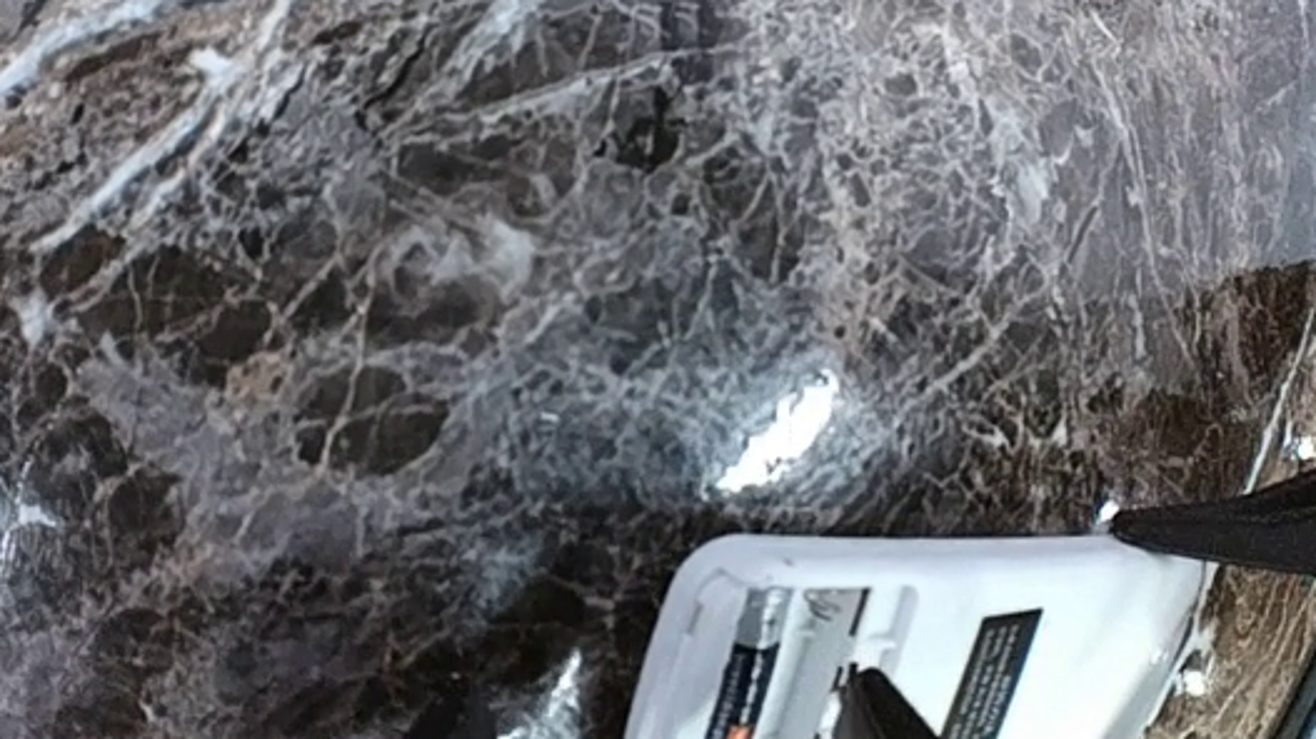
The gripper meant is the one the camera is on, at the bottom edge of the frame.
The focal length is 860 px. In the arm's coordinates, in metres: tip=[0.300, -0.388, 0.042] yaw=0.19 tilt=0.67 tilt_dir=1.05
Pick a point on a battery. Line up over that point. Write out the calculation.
Battery: pixel (745, 682)
Spot straight below the gripper: (582, 644)
Error right in the picture ≈ 0.017 m
Error up in the picture ≈ -0.003 m
Picture right, in the arm's axes = (cos(yaw), sin(yaw)) = (cos(0.19), sin(0.19)) = (0.982, 0.189)
Picture up, in the arm's axes = (-sin(yaw), cos(yaw)) = (-0.189, 0.982)
Move = error right × picture right + error up × picture up = 0.017 × (0.982, 0.189) + (-0.003) × (-0.189, 0.982) = (0.017, 0.000) m
New position = tip + move = (0.300, -0.388) + (0.017, 0.000) = (0.317, -0.388) m
Distance to move = √(0.017² + 0.000²) = 0.017 m
Lined up already (within 0.02 m)? 0.017 < 0.02, so yes
